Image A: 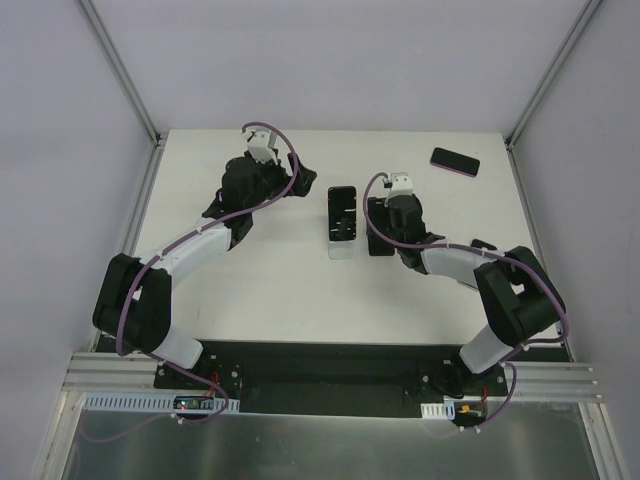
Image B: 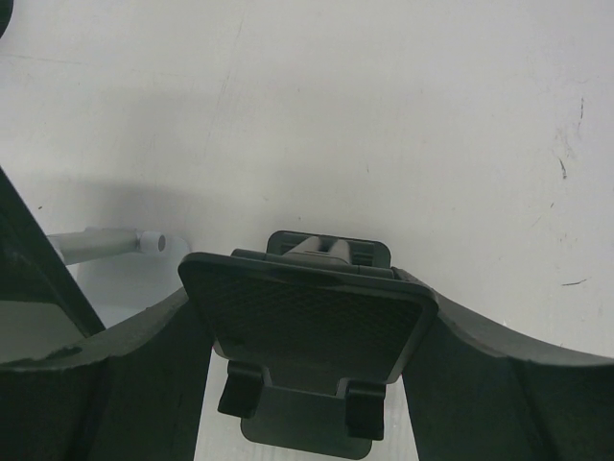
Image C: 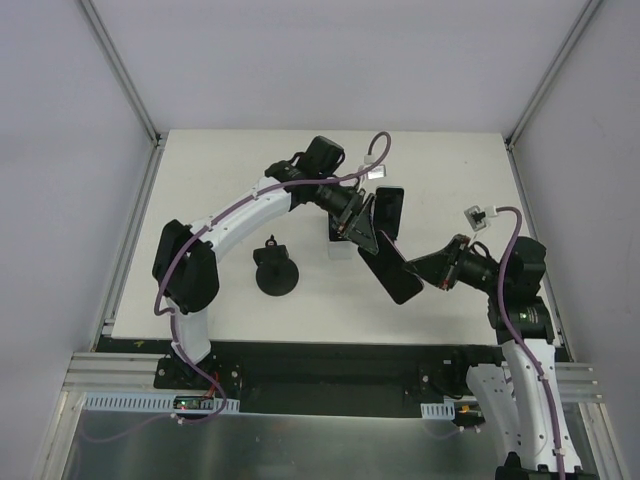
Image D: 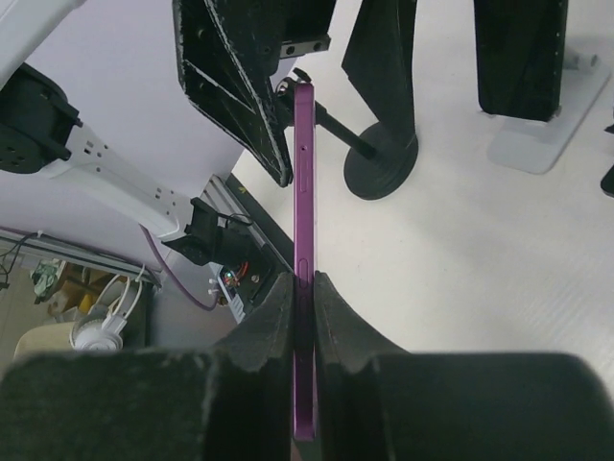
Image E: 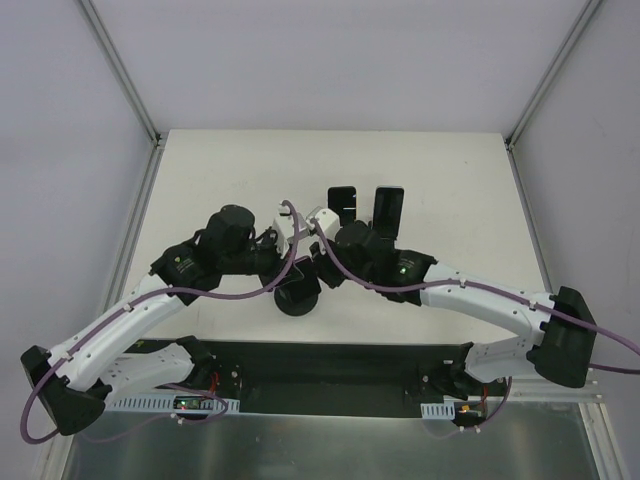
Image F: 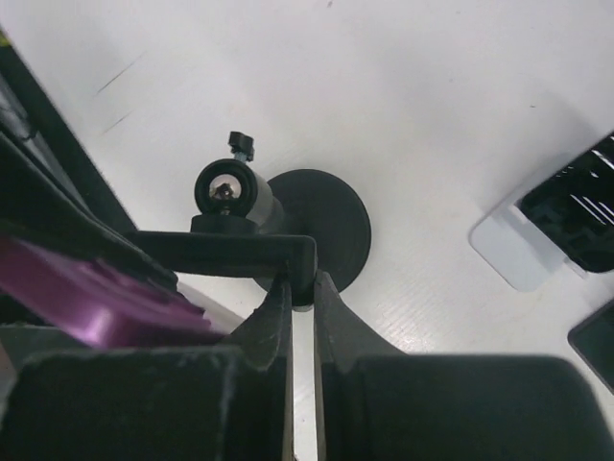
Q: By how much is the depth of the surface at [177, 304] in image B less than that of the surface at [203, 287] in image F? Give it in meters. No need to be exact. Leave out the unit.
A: 0.22
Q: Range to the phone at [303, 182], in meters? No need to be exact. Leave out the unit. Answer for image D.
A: 0.15
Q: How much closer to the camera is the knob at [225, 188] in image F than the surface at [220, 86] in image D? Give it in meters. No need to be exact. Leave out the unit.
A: 0.04
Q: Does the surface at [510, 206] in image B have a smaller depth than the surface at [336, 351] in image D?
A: No
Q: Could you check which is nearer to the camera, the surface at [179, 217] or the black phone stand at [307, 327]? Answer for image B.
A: black phone stand at [307, 327]
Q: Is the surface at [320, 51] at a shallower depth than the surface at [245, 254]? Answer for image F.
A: No
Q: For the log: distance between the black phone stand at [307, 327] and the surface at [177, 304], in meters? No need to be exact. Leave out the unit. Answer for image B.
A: 0.04
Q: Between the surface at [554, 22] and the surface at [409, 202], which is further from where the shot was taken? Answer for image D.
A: surface at [409, 202]
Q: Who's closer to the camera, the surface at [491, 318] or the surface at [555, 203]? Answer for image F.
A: surface at [555, 203]
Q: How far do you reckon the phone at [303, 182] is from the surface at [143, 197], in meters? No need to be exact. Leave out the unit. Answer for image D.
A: 0.40
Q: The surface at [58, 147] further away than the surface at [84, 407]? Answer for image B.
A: Yes
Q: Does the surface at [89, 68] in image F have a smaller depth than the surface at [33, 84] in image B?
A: No
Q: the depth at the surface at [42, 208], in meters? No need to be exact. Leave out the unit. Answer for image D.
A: 0.76
